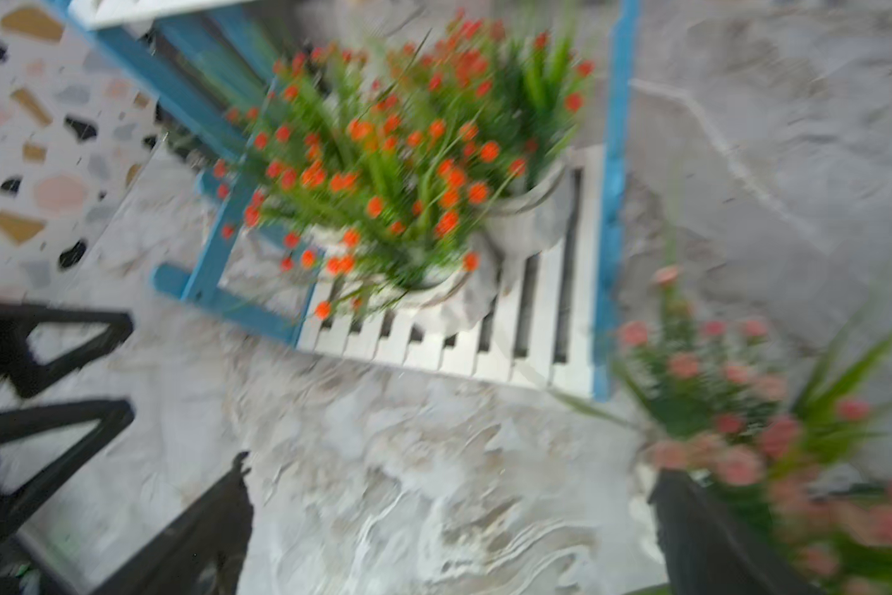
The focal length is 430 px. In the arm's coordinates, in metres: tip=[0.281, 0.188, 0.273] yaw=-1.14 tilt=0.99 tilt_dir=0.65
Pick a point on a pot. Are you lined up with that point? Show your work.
Pot: pixel (529, 219)
Where the gripper would land if it went straight down: (565, 497)
Error right in the picture: about 0.000 m
Error up in the picture: about 0.176 m
Picture right, in the arm's axes = (cos(yaw), sin(yaw)) = (cos(-1.14), sin(-1.14)) = (0.418, -0.909)
Picture up, in the arm's axes = (-sin(yaw), cos(yaw)) = (0.909, 0.418)
Move = error right * picture right + error up * picture up = 0.000 * (0.418, -0.909) + 0.176 * (0.909, 0.418) = (0.160, 0.074) m
Target = tip + move = (0.281, 0.188) + (0.160, 0.074) = (0.441, 0.262) m
Length of the move = sqrt(0.160^2 + 0.074^2) = 0.176 m
Lined up (within 0.02 m)? 0.176 >= 0.02, so no
